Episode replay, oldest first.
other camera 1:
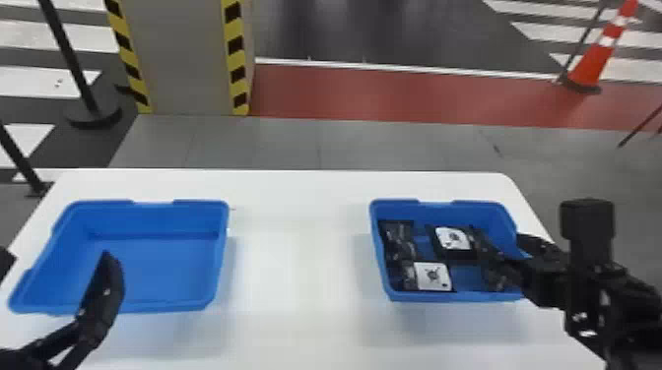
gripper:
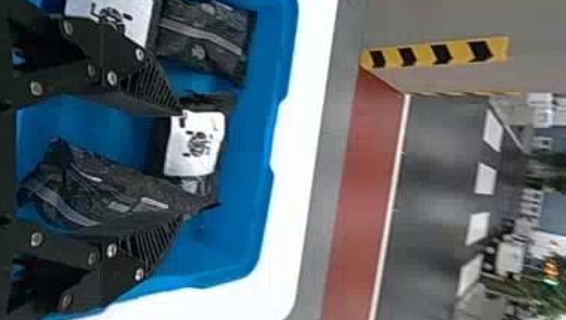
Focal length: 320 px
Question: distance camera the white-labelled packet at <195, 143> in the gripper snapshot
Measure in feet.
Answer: 1.1ft

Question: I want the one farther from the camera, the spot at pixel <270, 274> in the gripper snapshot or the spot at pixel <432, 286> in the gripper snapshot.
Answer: The spot at pixel <432, 286> in the gripper snapshot

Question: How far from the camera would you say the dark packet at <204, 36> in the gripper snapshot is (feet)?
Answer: 1.0ft

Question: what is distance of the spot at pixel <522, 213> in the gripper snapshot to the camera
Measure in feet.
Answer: 33.7ft

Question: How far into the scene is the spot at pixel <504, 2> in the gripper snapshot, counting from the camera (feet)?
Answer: 5.1ft

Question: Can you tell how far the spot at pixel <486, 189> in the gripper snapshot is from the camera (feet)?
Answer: 20.8ft

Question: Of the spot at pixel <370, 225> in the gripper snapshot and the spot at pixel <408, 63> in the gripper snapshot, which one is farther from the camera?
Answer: The spot at pixel <370, 225> in the gripper snapshot

